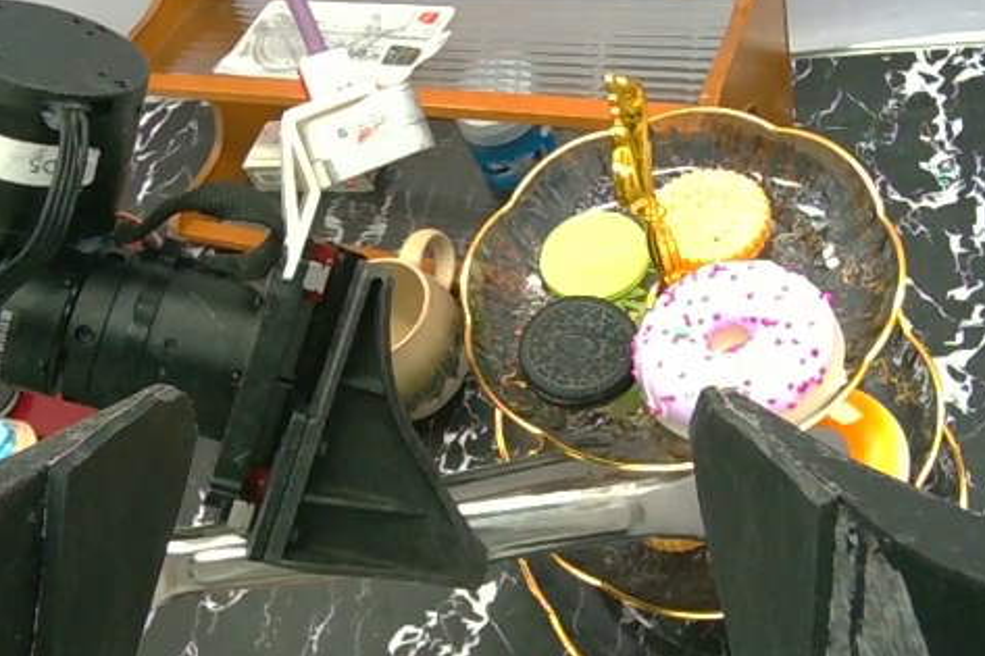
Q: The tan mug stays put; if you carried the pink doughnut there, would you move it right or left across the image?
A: left
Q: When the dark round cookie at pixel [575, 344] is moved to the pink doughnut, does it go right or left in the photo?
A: right
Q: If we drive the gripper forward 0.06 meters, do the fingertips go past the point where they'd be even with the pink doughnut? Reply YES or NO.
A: NO
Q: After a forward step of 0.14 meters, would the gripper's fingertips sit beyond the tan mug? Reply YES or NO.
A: NO
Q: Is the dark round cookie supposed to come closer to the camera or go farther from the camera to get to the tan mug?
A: farther
